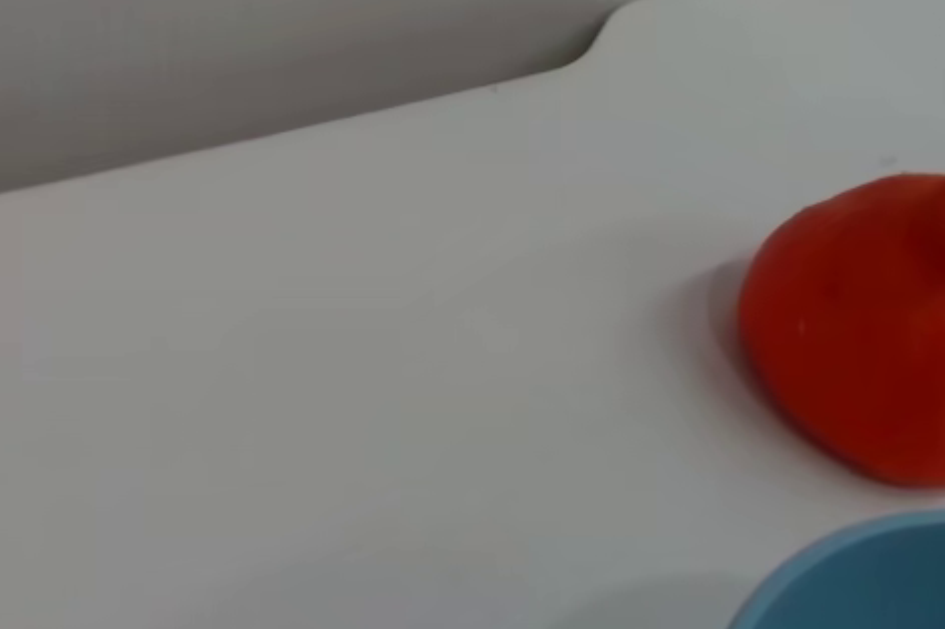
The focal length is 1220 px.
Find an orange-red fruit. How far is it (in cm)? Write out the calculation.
Location: (891, 301)
Opposite edges: (889, 177), (889, 481)
Size in the image = 481 − 177 = 304 px
Physical size ≈ 7.8 cm
Distance from the camera = focal length × physical size ÷ size in the image = 1220 × 7.8 ÷ 304 = 31.3 cm
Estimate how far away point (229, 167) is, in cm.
34.1
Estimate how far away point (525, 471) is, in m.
0.298
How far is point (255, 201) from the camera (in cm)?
33.5
